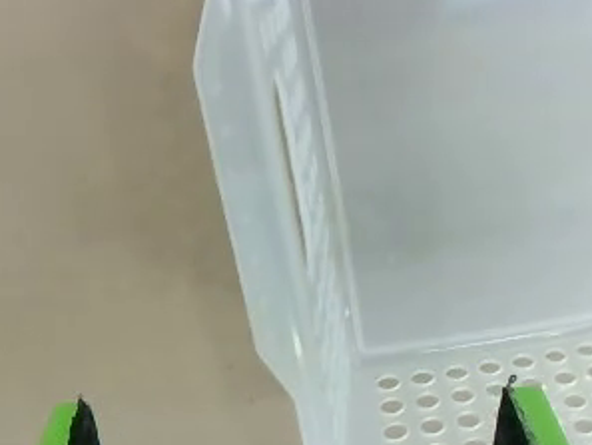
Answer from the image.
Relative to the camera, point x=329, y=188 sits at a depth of 22.8 centimetres.
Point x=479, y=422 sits 22.3 centimetres from the camera.
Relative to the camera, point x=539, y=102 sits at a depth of 21.6 centimetres.
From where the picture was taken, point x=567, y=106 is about 21.6 centimetres away.
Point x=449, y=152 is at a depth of 22.4 centimetres.
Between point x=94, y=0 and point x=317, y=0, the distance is 6.7 centimetres.
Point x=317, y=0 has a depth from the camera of 20.4 centimetres.
